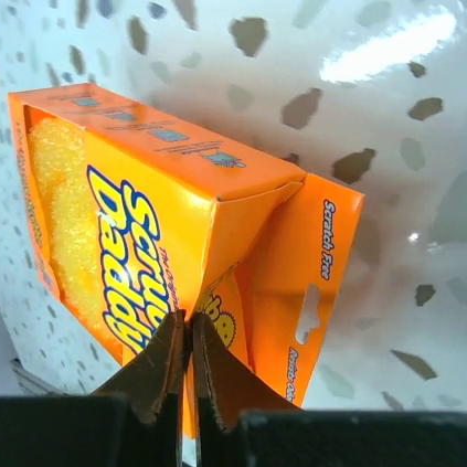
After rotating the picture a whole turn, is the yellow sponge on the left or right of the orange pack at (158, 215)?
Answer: left
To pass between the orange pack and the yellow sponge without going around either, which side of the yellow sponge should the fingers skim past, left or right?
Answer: right
